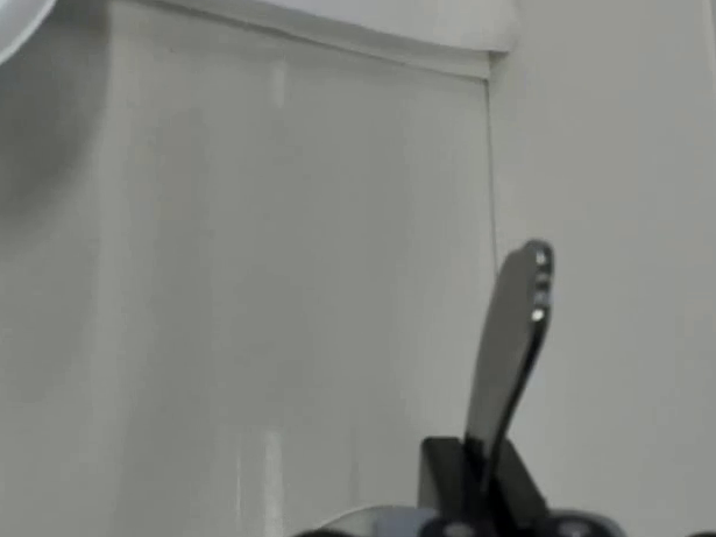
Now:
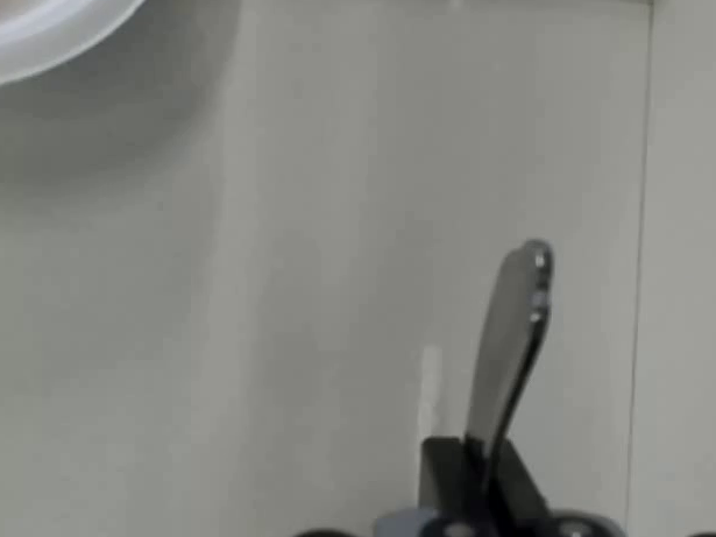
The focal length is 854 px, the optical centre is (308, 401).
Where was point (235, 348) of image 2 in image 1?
[124, 418]
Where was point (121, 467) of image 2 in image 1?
out of view
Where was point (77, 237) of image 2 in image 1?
out of view
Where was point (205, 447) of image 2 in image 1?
[97, 528]
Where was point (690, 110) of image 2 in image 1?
[530, 177]
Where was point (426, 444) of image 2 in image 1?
on the gripper
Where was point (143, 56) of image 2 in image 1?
[10, 107]
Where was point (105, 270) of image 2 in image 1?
out of view
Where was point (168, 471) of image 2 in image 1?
out of view
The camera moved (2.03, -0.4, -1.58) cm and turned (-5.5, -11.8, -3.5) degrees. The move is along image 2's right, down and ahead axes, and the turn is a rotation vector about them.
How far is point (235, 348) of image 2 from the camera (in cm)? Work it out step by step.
Same point in image 1: (124, 418)
Lens distortion: small
With the camera's turn undone = (124, 418) rotated by (5.5, 11.8, 3.5) degrees = (304, 330)
Disparity in x = 304 - 235 = 69 px
Pixels from centre = 304 - 308 = -4 px
Depth = (focal length · move right - pixels from centre · move ahead) / disparity = (854 · 2.03 - (-4) · (-1.58)) / 69 = (1733.62 - 6.32) / 69 = 1727.3 / 69 = 25.0 cm
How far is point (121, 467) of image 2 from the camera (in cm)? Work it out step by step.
Same point in image 1: out of view, so can't triangulate
Depth by eye ≈ 23.3 cm
